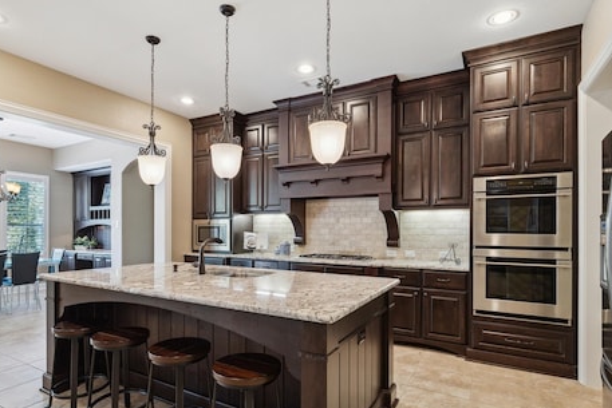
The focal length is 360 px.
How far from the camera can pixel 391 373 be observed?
253 cm

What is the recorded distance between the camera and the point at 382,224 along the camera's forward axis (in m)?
4.59

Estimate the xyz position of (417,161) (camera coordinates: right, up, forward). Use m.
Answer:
(1.23, 0.46, 4.13)

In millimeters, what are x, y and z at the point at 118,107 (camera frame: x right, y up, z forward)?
(-2340, 1180, 4497)

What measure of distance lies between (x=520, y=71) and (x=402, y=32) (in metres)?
1.15

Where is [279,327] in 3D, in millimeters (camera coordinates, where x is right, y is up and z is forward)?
(-129, -587, 1656)

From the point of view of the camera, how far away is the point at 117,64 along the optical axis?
377 centimetres

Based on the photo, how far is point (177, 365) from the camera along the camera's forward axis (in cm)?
177

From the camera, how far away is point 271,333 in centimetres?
167

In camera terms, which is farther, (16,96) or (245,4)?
(16,96)

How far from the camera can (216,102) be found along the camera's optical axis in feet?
16.1

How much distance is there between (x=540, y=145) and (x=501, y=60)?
2.85ft

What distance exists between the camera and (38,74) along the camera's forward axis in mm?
3679

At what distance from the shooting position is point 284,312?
153cm

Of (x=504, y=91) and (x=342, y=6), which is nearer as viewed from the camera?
(x=342, y=6)

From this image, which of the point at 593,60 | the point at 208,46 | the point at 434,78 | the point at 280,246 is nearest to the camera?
the point at 593,60

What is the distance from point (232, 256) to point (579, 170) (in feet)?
12.7

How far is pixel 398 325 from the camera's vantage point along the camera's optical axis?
149 inches

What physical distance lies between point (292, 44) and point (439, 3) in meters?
1.28

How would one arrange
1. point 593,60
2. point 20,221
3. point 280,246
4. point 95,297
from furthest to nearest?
point 20,221
point 280,246
point 593,60
point 95,297

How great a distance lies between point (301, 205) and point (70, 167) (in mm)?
5606

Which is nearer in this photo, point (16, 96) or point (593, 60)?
point (593, 60)

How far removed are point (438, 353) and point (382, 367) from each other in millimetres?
1472
